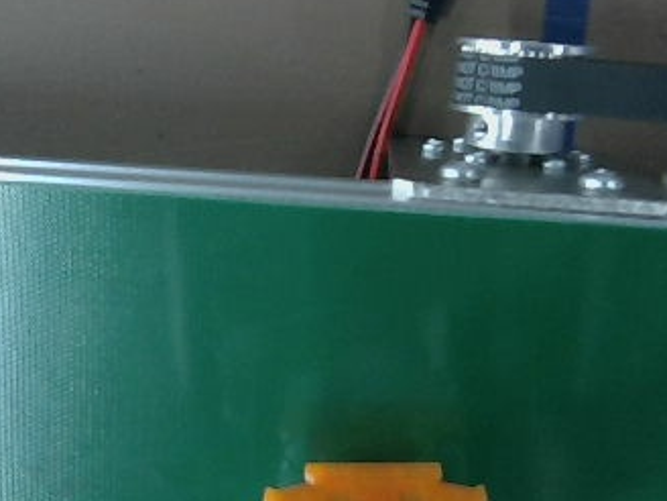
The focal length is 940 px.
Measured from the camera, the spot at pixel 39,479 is 6.8 in away.
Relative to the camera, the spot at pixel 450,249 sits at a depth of 6.4 in.
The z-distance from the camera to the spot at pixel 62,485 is 6.8 in.
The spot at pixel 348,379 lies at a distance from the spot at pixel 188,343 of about 1.2 in.
